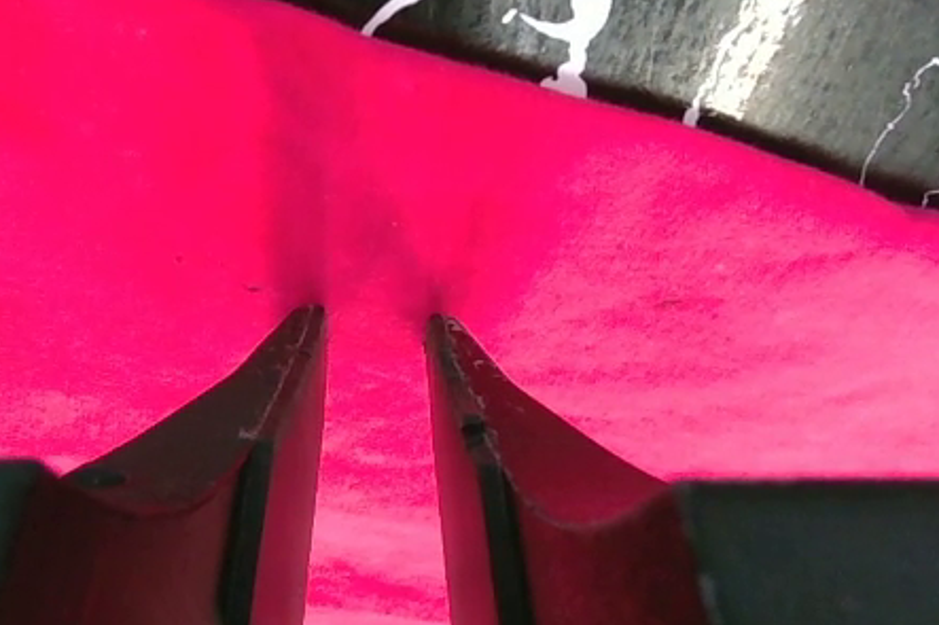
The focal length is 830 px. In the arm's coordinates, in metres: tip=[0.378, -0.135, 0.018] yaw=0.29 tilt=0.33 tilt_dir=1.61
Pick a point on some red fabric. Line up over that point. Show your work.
Red fabric: at (41, 170)
Spot straight below the gripper: (374, 320)
Error right in the image ≈ -0.053 m
Error up in the image ≈ 0.032 m
Image right, in the arm's axes = (cos(yaw), sin(yaw)) = (cos(0.29), sin(0.29)) = (0.958, 0.286)
Image up, in the arm's axes = (-sin(yaw), cos(yaw)) = (-0.286, 0.958)
Move = error right × image right + error up × image up = -0.053 × (0.958, 0.286) + 0.032 × (-0.286, 0.958) = (-0.060, 0.015) m
Goal = tip + move = (0.378, -0.135) + (-0.060, 0.015) = (0.318, -0.120) m
Length of the move = √((-0.060)² + 0.015²) = 0.062 m
Lined up before the move (within 0.02 m)? 0.062 ≥ 0.02, so no
